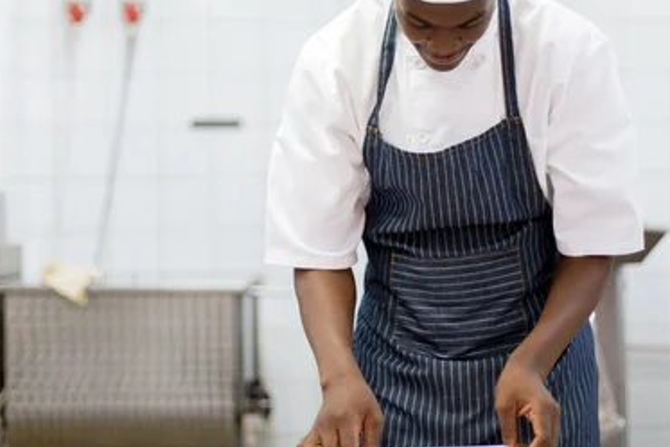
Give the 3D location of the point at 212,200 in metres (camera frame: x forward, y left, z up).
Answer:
(4.11, 0.46, 0.09)

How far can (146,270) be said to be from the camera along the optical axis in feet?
13.6

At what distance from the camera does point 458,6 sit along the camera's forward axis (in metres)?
1.74

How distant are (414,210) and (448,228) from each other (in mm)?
71

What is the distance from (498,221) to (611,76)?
34 cm

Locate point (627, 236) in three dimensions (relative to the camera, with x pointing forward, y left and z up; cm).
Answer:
(194, -53, -2)

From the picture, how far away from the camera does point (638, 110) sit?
402 centimetres

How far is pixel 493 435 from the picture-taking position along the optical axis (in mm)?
1907

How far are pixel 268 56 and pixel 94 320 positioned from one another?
119 centimetres

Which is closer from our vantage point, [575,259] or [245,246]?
[575,259]

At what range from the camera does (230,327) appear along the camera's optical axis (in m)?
3.54

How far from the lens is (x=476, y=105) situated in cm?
198

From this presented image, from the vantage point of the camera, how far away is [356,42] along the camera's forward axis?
2.02 meters

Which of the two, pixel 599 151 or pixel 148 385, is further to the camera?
pixel 148 385

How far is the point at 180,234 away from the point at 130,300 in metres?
0.59

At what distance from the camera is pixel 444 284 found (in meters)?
1.98

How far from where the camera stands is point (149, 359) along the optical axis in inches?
141

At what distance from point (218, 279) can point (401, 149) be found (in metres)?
2.24

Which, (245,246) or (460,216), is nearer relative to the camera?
(460,216)

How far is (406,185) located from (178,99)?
2275 mm

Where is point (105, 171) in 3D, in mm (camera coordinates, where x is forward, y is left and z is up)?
(4113, 861, 196)
